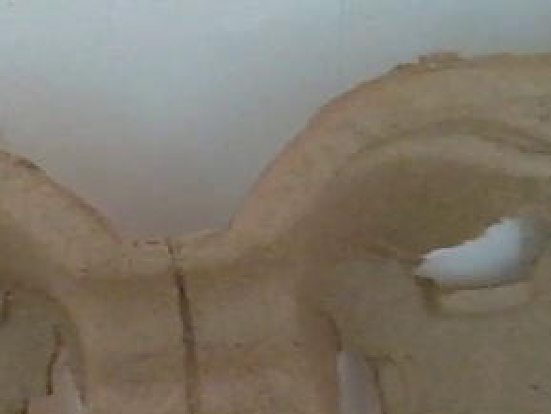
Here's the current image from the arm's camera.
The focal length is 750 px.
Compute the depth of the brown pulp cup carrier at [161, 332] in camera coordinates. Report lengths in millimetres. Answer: The brown pulp cup carrier at [161, 332] sits about 90 mm away.
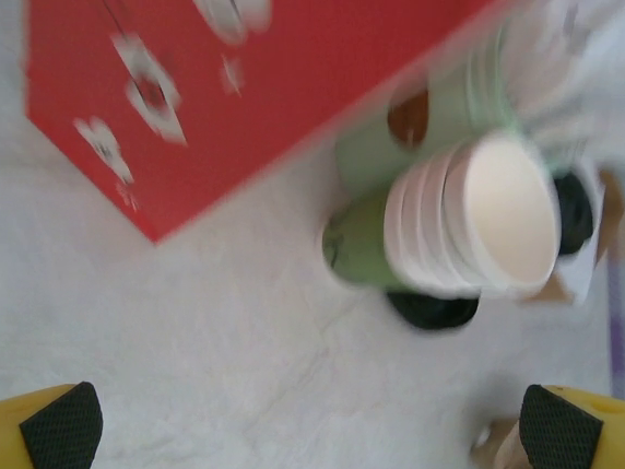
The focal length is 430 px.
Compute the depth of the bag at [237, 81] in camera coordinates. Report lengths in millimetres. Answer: The bag at [237, 81] sits about 131 mm away.
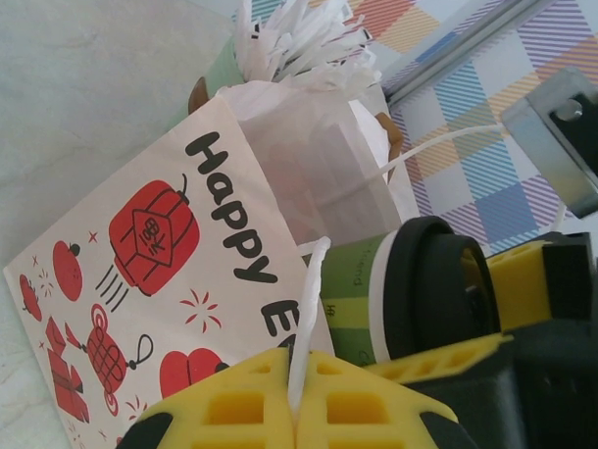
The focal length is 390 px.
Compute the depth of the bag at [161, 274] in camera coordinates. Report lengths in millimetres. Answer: The bag at [161, 274] sits about 186 mm away.
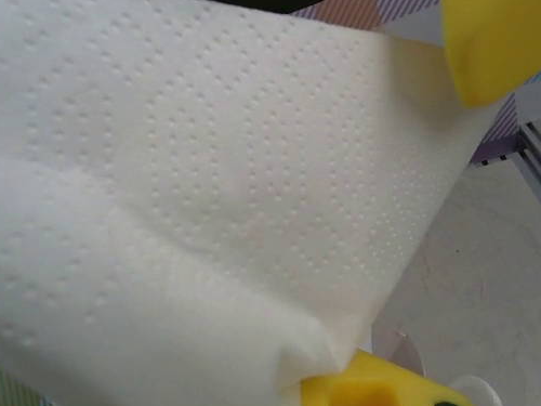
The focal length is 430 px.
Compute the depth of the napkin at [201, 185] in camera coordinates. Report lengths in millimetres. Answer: The napkin at [201, 185] sits about 53 mm away.
